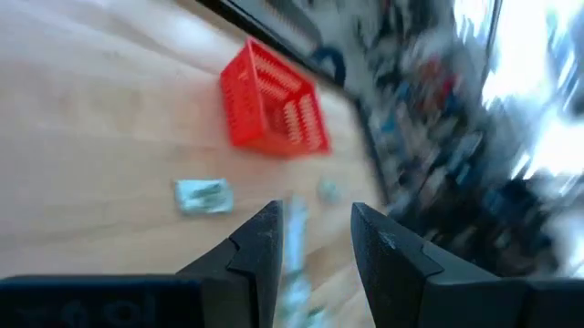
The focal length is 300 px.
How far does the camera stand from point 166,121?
0.831 feet

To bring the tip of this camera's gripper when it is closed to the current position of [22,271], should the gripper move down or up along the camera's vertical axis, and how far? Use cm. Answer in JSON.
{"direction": "down", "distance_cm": 3.4}

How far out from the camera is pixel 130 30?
0.815 ft

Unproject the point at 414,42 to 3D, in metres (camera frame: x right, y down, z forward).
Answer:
(1.127, -1.164, 2.744)

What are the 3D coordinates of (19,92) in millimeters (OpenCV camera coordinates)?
(-159, -43, 170)

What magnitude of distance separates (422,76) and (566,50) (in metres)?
0.983

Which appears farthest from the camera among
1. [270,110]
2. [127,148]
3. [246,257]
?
[270,110]

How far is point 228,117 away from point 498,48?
2.801 m

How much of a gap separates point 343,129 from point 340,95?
0.114 m

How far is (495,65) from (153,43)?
2.818 metres

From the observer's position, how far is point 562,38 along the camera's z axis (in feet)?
7.014

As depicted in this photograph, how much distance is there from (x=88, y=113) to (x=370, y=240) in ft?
0.674

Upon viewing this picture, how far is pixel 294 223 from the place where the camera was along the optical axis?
1.211ft

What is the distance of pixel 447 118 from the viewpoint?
2.465m

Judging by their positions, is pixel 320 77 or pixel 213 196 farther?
pixel 320 77

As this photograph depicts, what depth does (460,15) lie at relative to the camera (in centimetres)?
251.7

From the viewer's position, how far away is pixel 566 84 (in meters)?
2.114

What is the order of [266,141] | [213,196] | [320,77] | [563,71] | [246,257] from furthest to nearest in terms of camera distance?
[563,71] → [320,77] → [266,141] → [213,196] → [246,257]

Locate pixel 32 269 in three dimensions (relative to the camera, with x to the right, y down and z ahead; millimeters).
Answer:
(-135, 53, 151)

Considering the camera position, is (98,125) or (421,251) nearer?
(421,251)

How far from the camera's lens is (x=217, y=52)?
1.136 ft

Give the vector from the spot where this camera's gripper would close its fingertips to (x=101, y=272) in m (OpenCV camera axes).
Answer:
(-0.126, 0.045, 0.067)

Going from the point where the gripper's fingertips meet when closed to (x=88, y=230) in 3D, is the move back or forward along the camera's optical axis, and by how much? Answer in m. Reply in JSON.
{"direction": "forward", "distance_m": 0.068}

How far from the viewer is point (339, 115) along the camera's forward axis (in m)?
0.678

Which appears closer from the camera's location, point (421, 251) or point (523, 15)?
point (421, 251)

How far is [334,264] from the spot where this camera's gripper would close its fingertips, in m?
0.350

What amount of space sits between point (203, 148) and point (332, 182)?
0.288 m
